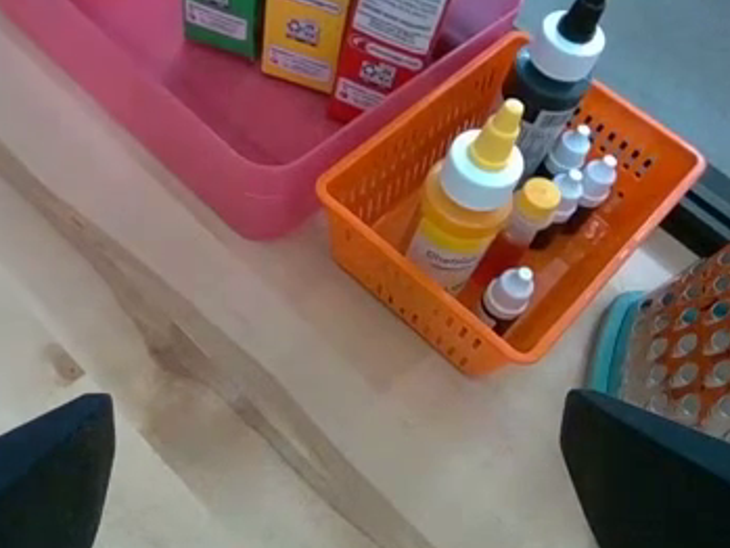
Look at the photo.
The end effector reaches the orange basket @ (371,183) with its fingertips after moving 3 cm to the right, 0 cm up and 21 cm forward.
